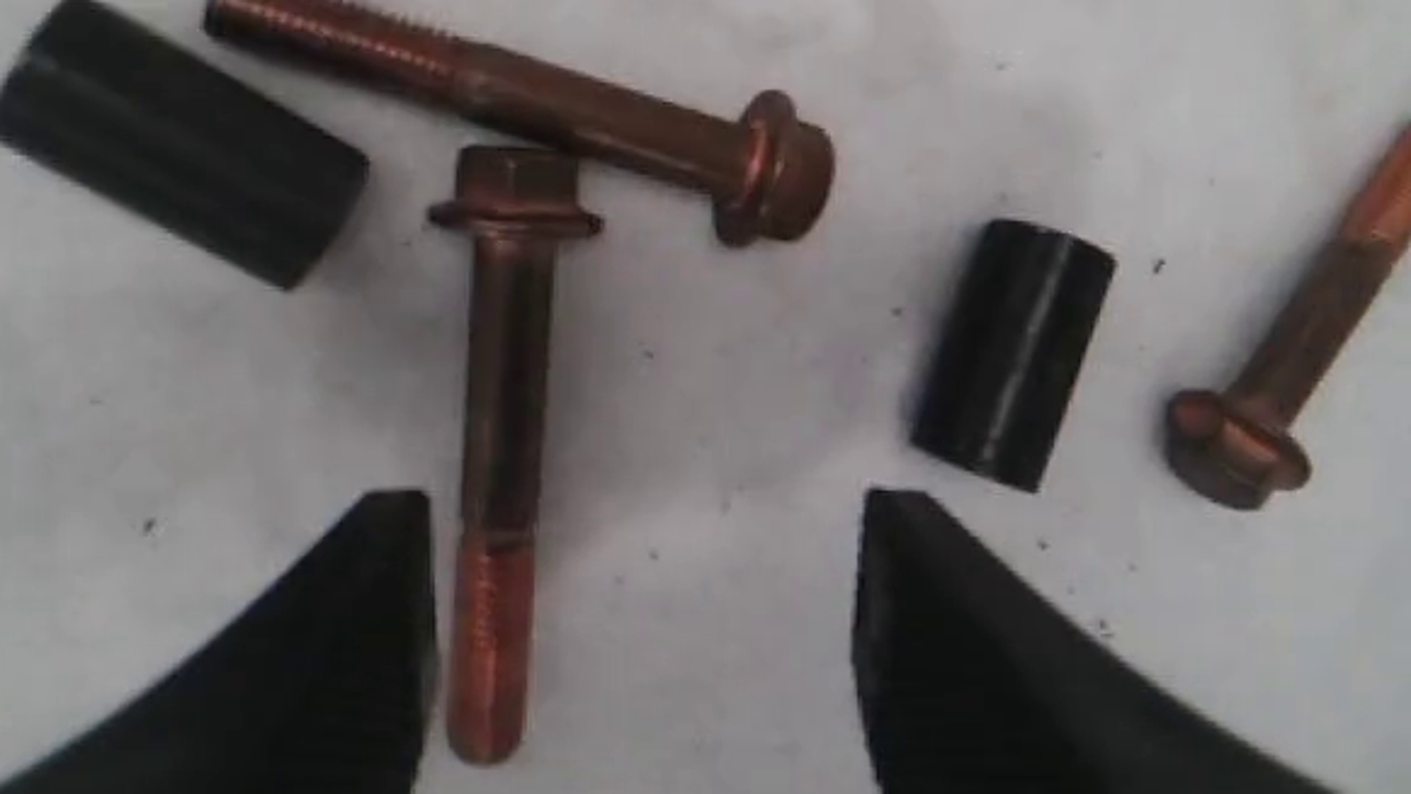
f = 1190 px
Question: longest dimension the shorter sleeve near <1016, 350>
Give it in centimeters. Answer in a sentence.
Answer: The real-world length of the shorter sleeve near <1016, 350> comes to approximately 3.4 cm.

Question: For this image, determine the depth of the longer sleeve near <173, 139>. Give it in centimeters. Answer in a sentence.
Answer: The longer sleeve near <173, 139> appears at a camera distance of 12.2 cm.

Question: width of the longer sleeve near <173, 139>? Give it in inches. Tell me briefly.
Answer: The longer sleeve near <173, 139> measures 0.7 in across.

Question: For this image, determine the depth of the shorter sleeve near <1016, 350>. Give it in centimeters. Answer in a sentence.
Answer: The estimated depth of the shorter sleeve near <1016, 350> from the camera is 15.8 cm.

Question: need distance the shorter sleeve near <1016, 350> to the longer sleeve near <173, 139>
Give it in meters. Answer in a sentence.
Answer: In the real scene, the shorter sleeve near <1016, 350> and the longer sleeve near <173, 139> are separated by 0.106 m, point to point.

